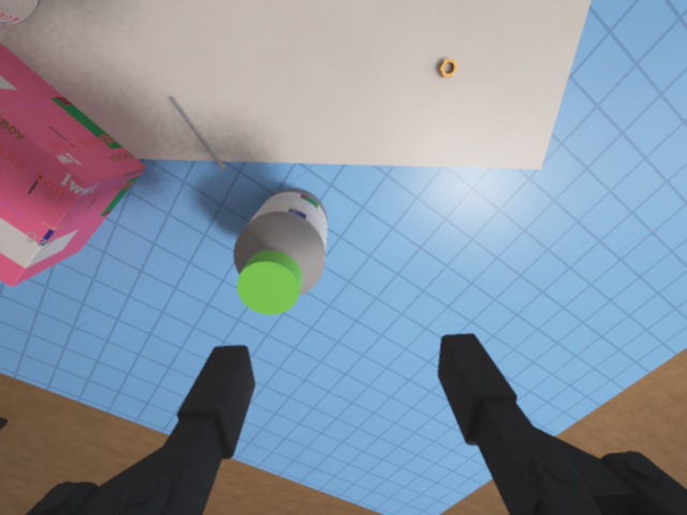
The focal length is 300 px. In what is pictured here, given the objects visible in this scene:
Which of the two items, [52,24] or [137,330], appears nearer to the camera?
[52,24]

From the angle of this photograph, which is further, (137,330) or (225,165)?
(137,330)

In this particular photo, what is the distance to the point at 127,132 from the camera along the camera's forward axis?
0.21 metres

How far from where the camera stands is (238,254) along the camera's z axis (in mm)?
165

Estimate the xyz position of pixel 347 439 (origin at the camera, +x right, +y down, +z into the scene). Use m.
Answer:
(0.004, 0.215, 0.358)

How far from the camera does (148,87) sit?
7.80 inches

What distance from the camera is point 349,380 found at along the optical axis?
1.042ft

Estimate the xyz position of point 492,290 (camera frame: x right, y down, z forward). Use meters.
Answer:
(0.135, 0.030, 0.275)

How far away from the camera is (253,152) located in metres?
0.22

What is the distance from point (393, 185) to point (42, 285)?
310mm

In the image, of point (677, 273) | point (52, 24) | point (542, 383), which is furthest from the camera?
point (542, 383)

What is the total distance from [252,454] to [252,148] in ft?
1.16

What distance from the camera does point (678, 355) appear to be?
1313 millimetres

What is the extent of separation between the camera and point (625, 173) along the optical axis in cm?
23.2

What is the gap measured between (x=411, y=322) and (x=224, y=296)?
0.17 meters

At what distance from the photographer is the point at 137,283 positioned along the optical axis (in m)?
0.26

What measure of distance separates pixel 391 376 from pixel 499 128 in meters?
0.25
